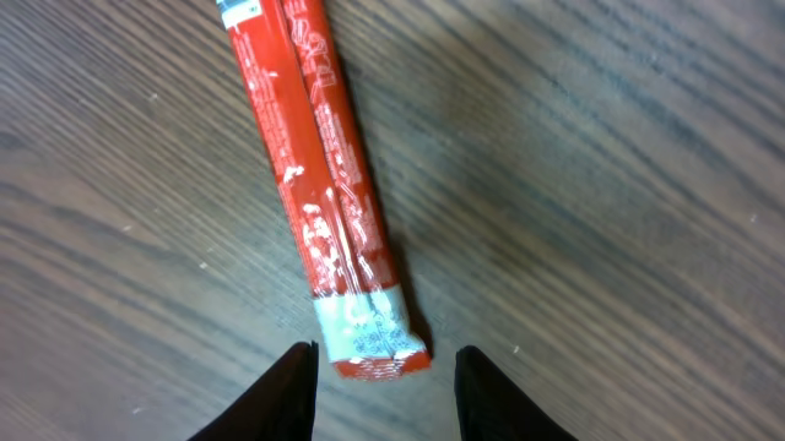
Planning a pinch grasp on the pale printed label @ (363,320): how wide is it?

2.7 centimetres

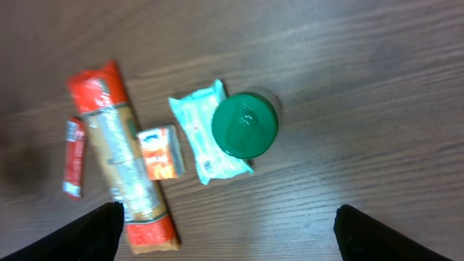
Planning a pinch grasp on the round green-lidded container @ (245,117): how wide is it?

6.6 centimetres

